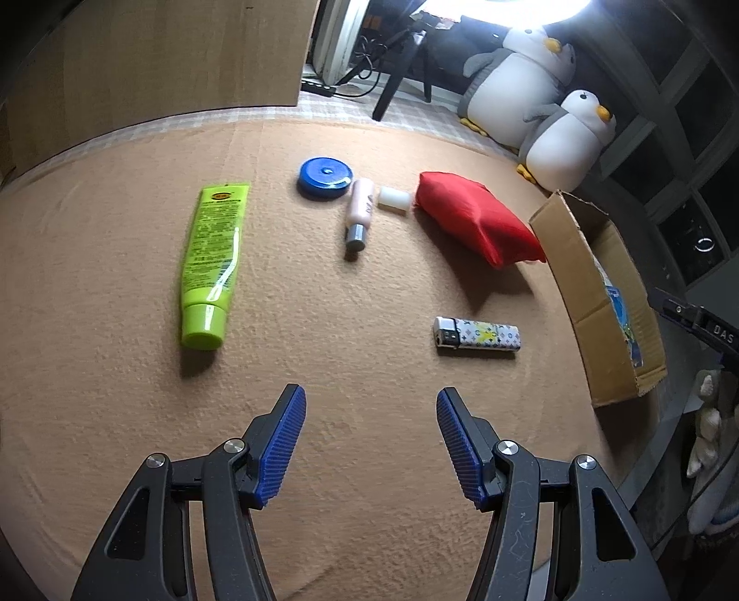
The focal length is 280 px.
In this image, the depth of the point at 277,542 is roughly 12.5 cm.
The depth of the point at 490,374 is 21.3 cm.
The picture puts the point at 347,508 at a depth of 14.6 cm.
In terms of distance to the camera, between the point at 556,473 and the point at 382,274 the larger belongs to the point at 382,274.
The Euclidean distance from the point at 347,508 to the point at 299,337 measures 11.5 cm.
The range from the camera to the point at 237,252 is 18.0 cm.
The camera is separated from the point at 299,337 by 18.4 cm.
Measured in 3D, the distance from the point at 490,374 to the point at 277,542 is 19.7 cm.
